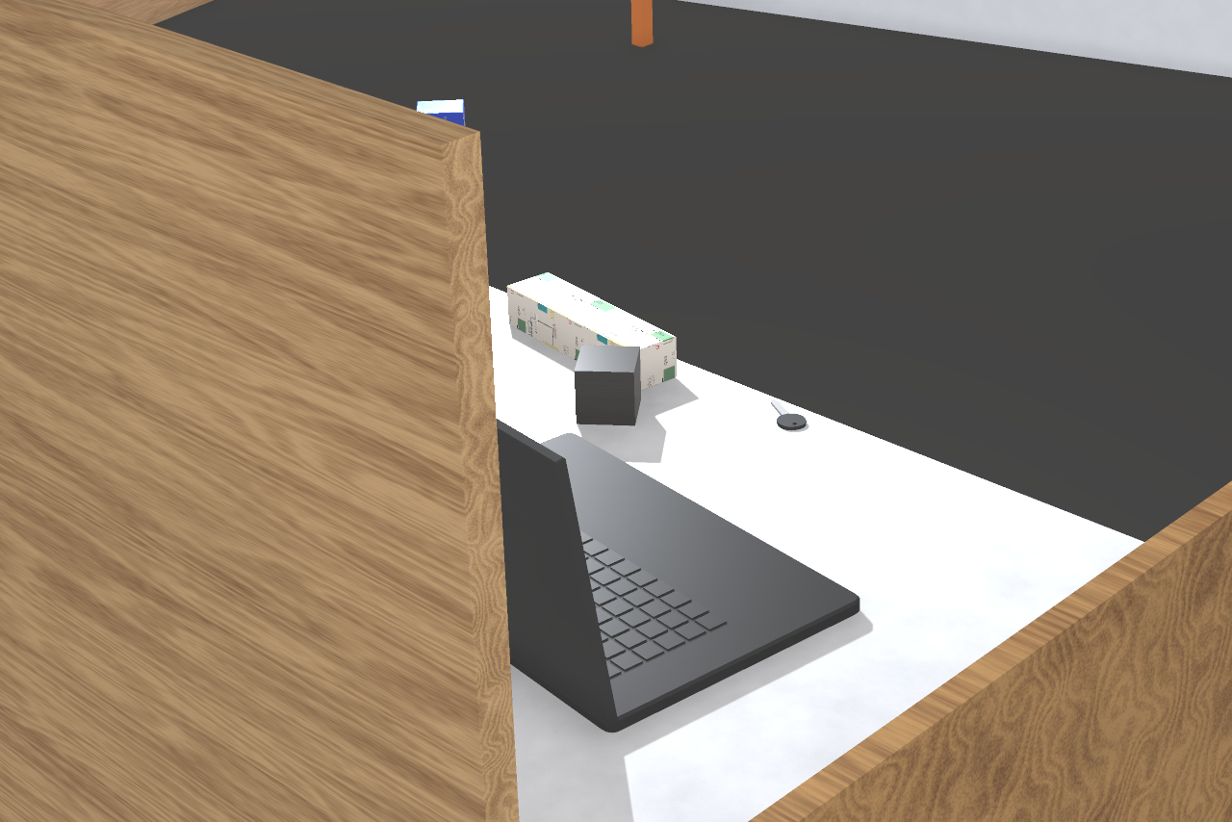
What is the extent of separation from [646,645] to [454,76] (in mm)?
3673

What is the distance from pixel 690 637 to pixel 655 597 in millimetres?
60

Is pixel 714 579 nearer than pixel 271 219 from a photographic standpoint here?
No

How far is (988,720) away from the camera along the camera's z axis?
1.265m

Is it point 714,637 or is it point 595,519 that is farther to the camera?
point 595,519

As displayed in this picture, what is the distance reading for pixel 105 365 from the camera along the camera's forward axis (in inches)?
41.32

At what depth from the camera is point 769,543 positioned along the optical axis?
1.622 metres

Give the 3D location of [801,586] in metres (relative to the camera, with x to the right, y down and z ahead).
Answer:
(0.133, 0.126, 1.544)

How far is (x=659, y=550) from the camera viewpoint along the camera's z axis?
159.4 cm

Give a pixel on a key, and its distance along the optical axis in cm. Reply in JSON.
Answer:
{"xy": [787, 418], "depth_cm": 179.7}

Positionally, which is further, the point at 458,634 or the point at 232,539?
the point at 232,539

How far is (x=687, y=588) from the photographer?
1.545 meters

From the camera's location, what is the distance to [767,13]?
17.675 feet

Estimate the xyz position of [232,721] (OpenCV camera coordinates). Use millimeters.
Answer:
(-194, 157, 1085)

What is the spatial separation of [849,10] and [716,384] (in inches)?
140.97

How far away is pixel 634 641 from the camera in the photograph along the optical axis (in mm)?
1484

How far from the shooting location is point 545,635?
55.70 inches

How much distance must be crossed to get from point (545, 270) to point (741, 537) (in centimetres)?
240.7
